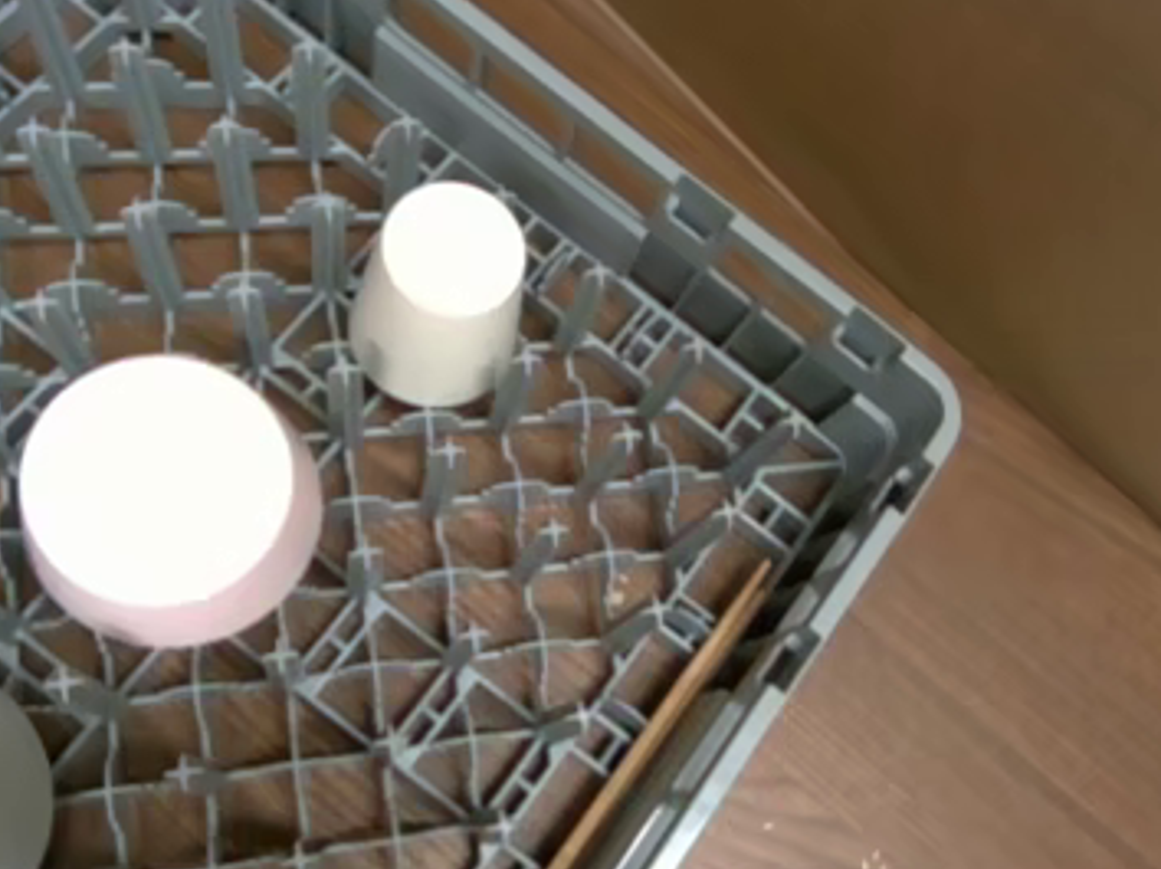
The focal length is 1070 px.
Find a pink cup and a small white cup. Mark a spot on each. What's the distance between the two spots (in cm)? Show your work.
Pink cup: pixel (168, 473), depth ≈ 40.1 cm
Small white cup: pixel (437, 300), depth ≈ 41.8 cm
Gap in the image plane ≈ 12.1 cm
Depth gap = 41.8 − 40.1 = 1.7 cm
Straight-line distance = √(gap in the image plane² + depth gap²) = √(12.1² + 1.7²) = 12.2 cm
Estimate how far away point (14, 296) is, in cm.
49.3
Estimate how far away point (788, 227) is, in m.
0.599
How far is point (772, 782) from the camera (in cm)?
52.2
